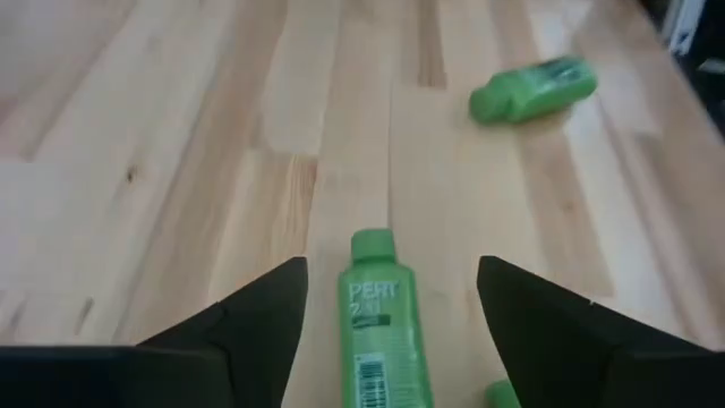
TCP correction for the mid-table bottle seen at (x=380, y=330) = 0.4 centimetres to the left; 4.7 centimetres down
the mid-table bottle seen at (x=380, y=330) forward separation from the jaw tips along the approach axis = 3.3 centimetres
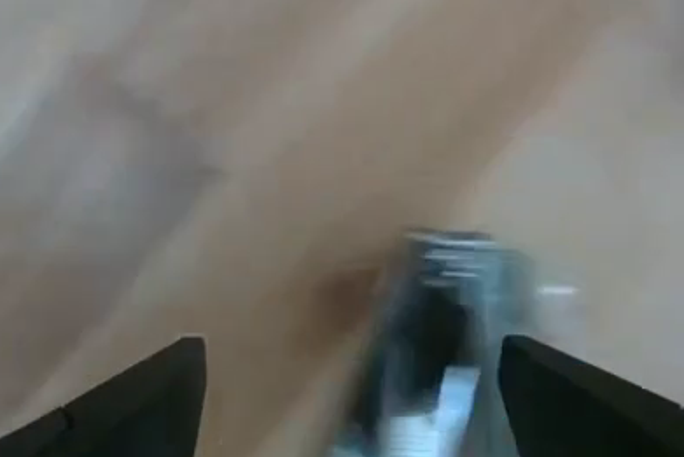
TCP correction for the slim silvery tube seen at (x=420, y=400) = 1.3 centimetres to the right; 1.2 centimetres down
the slim silvery tube seen at (x=420, y=400) forward separation from the jaw tips along the approach axis = 0.5 centimetres
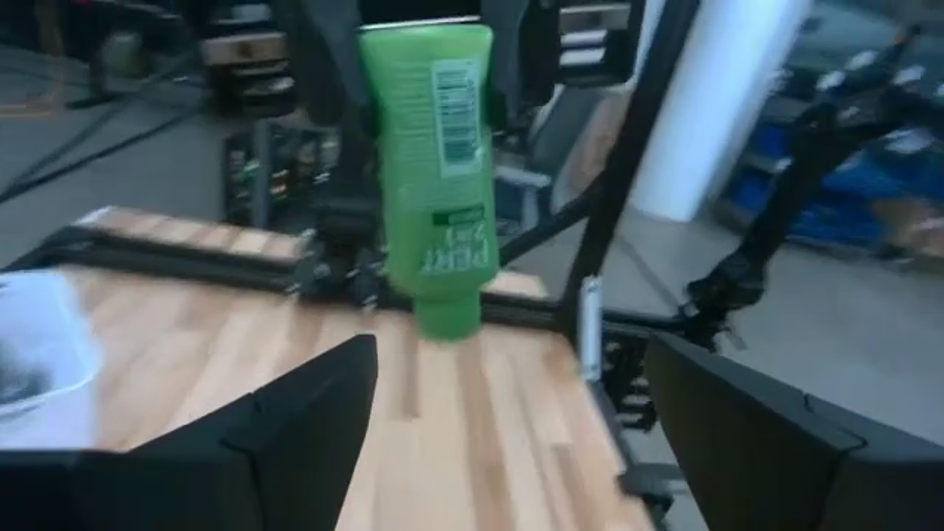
TCP correction for the held bottle = 2.3 centimetres to the left; 3.8 centimetres up
the held bottle forward separation from the jaw tips along the approach axis = 4.1 centimetres
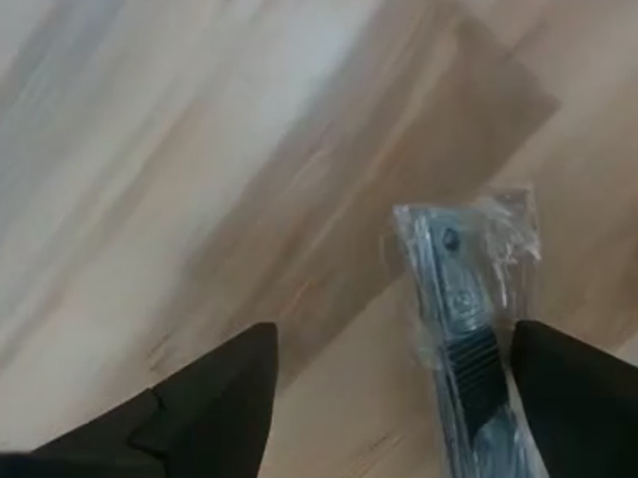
TCP correction for the slim silvery tube seen at (x=462, y=305) = 1.1 centimetres to the right; 1.0 centimetres up
